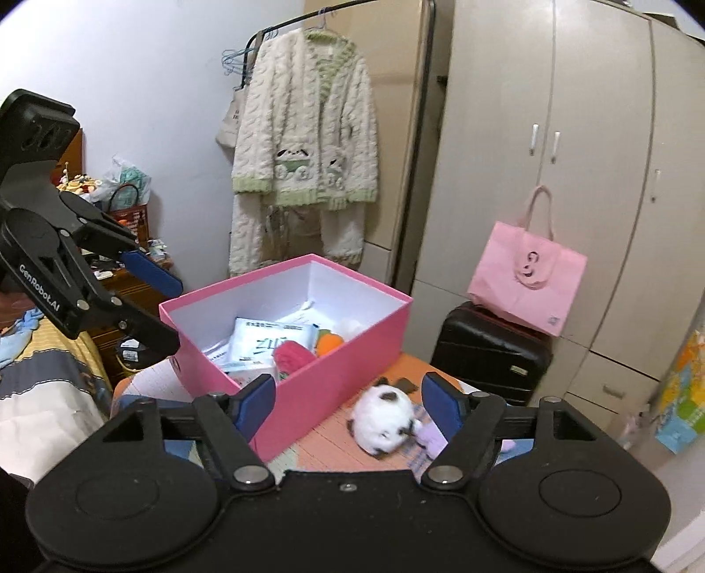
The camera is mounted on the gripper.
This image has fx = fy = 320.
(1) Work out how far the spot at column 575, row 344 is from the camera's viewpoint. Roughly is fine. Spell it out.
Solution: ninety-two centimetres
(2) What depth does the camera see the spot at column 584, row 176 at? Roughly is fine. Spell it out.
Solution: seventy-five centimetres
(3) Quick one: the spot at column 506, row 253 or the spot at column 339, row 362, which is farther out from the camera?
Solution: the spot at column 506, row 253
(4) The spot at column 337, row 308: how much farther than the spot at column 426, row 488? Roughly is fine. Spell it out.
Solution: fifty-one centimetres
